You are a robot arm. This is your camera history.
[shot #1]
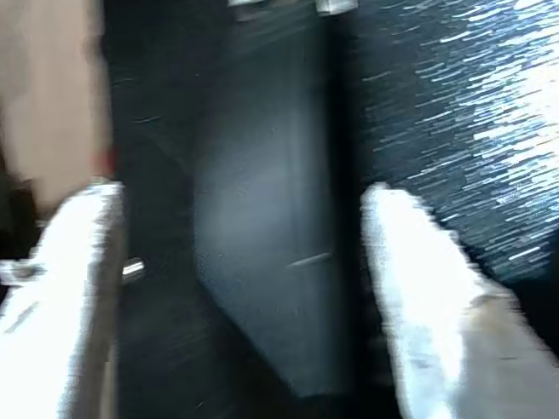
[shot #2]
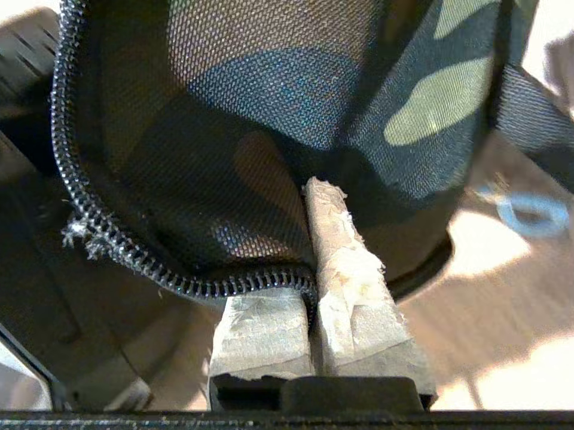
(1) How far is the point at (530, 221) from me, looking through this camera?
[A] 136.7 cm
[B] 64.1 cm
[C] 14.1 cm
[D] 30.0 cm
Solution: D
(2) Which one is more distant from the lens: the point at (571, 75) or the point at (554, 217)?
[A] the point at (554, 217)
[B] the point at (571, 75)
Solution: A
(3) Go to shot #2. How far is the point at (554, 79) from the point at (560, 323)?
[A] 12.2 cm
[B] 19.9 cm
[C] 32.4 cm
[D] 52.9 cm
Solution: B
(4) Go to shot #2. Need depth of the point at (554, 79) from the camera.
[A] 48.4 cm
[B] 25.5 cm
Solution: B
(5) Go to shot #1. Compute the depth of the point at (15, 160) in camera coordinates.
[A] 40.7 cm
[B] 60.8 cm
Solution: A
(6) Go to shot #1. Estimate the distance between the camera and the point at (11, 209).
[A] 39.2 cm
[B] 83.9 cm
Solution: A
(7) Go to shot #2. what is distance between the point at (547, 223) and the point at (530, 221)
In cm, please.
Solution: 1.0 cm
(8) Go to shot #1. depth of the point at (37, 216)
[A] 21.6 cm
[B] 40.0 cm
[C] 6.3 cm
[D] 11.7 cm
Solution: B
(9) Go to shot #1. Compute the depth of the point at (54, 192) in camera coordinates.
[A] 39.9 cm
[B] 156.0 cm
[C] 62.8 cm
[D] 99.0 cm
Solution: A
